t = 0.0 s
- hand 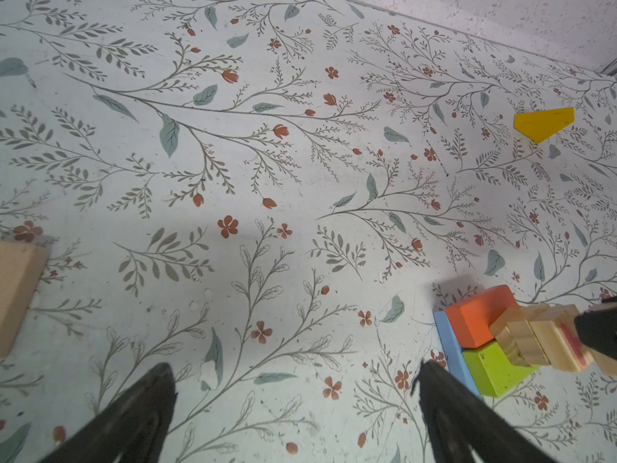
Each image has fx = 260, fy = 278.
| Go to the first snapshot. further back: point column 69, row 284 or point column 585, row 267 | Point column 585, row 267. |
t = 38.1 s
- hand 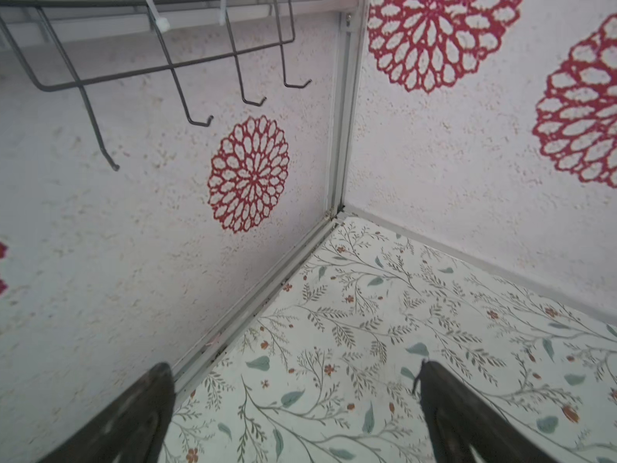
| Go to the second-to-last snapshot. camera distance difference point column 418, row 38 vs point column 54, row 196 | 202 mm. |
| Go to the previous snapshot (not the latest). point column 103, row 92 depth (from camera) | 212 mm. |
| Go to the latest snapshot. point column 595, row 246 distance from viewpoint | 416 mm. |
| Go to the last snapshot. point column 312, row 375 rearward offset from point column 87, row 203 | 123 mm. |
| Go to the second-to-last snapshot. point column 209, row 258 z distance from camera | 192 mm. |
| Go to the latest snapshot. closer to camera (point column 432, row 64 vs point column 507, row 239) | Point column 432, row 64. |
